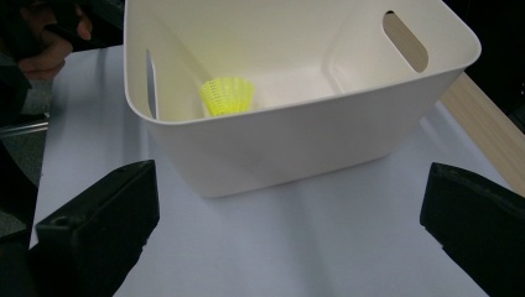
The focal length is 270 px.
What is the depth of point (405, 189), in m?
0.297
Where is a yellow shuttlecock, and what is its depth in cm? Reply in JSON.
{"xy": [227, 92], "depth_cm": 31.7}
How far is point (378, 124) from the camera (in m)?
0.224
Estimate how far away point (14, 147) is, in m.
1.075
